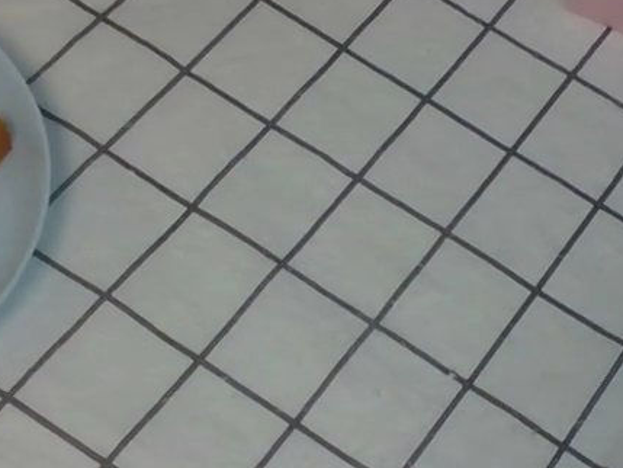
Depth estimate for the spot at (440, 212), please.
1) 0.057m 2) 0.118m 3) 0.241m 4) 0.494m
4

Depth estimate for the spot at (588, 372), please.
1) 0.253m 2) 0.461m
2

Depth estimate for the spot at (37, 202), please.
1) 0.200m 2) 0.713m 3) 0.305m 4) 0.467m
4

Depth estimate for the spot at (376, 18), please.
1) 0.544m 2) 1.914m 3) 1.258m 4) 0.827m
1

Depth estimate for the spot at (292, 122), please.
1) 0.269m 2) 0.512m
2

Depth estimate for the spot at (326, 35), please.
1) 0.277m 2) 2.028m 3) 1.044m 4) 0.537m
4

How far off is the spot at (376, 18) from the spot at (292, 122)?
1) 0.065m 2) 0.033m
1

At what distance from the camera does the spot at (234, 416) appear?
1) 0.275m 2) 0.444m 3) 0.719m 4) 0.170m
2

